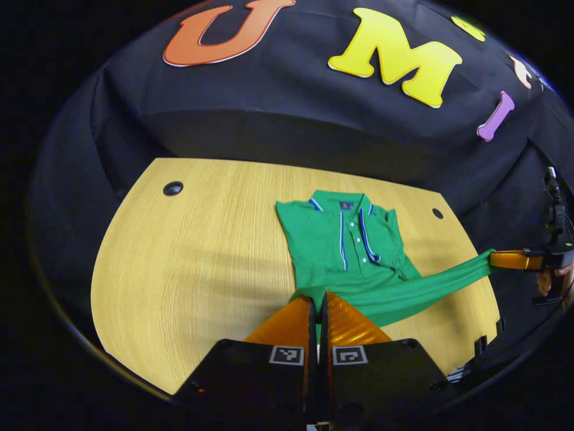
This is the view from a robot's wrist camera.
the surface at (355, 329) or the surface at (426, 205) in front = surface at (355, 329)
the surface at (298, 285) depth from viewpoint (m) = 0.296
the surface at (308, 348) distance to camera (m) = 0.071
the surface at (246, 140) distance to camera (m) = 0.468
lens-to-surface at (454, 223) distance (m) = 0.491
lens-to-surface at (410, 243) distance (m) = 0.402
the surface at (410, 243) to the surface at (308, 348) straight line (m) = 0.447
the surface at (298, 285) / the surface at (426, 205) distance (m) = 0.558
